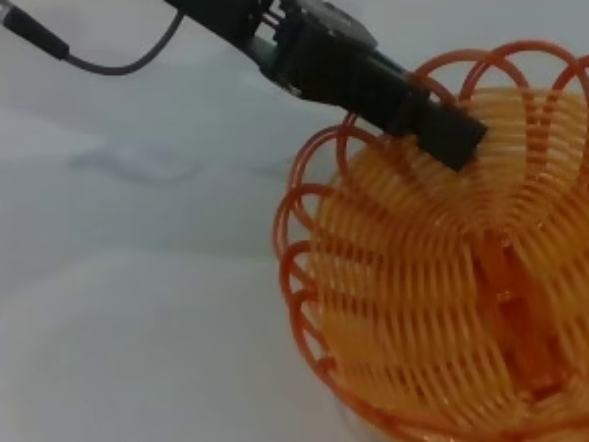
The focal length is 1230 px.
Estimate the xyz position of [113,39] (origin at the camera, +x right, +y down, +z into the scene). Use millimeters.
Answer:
(-89, -89, 615)

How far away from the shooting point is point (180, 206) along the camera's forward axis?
47.8cm

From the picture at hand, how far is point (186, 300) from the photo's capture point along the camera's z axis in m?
0.43

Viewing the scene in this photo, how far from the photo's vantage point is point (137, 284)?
1.442 feet

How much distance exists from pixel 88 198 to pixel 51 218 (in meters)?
0.02

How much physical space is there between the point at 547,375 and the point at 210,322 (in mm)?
118

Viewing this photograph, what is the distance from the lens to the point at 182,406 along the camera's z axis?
1.253 feet

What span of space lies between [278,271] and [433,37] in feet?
0.59

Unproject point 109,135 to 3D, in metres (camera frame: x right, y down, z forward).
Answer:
(-0.080, -0.037, 0.535)

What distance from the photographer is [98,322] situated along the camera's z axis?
42.5 cm

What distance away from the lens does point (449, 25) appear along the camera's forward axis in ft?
1.88

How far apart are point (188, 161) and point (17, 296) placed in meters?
0.10

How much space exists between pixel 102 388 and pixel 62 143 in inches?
6.65

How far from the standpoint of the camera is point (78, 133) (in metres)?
0.54

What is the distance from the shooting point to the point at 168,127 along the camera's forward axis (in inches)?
20.95

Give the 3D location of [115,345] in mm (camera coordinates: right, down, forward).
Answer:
(-60, 42, 413)

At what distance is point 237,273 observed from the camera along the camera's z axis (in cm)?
43.6

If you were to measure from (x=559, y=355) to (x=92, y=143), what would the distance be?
0.809 feet
